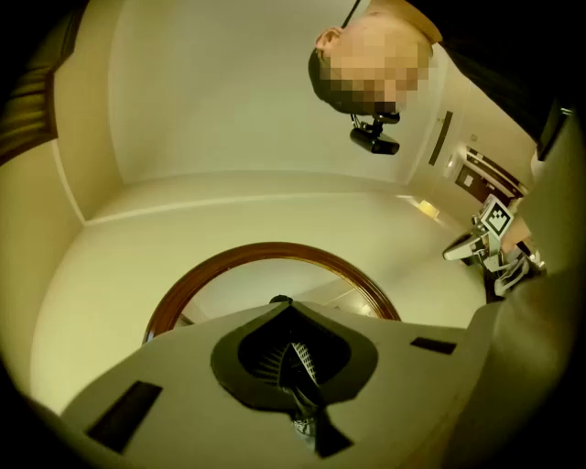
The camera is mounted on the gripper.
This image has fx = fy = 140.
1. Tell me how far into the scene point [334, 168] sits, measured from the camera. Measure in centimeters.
112.0 centimeters
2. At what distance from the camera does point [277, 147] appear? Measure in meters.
0.876 meters
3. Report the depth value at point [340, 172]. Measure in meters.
1.170 meters
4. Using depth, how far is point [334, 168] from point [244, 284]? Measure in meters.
1.150 meters
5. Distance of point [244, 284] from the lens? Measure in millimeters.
435 millimeters
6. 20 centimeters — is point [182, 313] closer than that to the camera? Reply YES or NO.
NO
